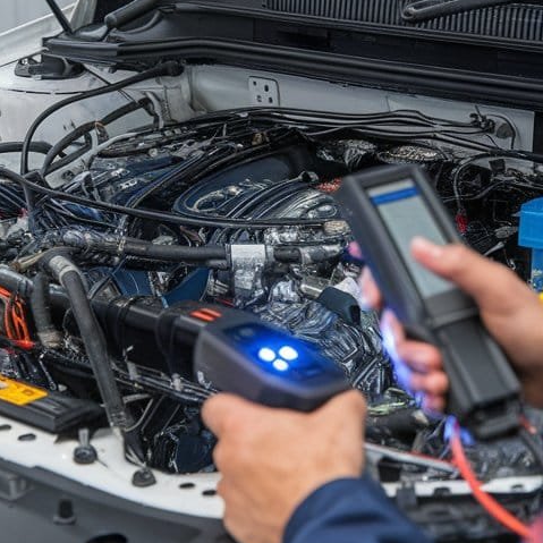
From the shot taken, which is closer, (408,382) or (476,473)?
(408,382)

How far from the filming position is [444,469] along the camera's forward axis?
141 centimetres

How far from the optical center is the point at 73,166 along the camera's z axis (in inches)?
98.5

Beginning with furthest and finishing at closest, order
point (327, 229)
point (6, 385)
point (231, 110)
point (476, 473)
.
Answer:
point (231, 110) > point (327, 229) > point (6, 385) > point (476, 473)

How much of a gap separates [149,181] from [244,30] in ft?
1.43

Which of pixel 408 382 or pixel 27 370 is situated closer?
pixel 408 382

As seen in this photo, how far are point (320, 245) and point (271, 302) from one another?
0.12 m

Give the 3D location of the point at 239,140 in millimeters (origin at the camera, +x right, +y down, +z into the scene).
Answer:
(-63, -263, 2491)

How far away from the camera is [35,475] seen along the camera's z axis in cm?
152

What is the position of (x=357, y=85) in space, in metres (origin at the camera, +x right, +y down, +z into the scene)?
(0.17, -0.36, 2.43)

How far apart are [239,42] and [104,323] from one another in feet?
3.02

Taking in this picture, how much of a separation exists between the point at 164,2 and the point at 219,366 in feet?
5.06

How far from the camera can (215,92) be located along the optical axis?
271 centimetres

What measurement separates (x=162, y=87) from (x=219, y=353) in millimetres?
1517

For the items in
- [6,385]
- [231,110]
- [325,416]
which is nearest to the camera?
[325,416]

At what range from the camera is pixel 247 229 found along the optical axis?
2066mm

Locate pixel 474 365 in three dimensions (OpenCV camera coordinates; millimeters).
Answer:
(181, 84, 1115)

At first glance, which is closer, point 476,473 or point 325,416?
point 325,416

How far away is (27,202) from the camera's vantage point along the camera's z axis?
2.16 meters

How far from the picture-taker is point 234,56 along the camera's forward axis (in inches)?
98.3

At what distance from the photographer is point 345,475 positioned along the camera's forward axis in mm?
1019

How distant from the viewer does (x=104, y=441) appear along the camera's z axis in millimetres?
1577

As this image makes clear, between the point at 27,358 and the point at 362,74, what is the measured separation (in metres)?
0.84
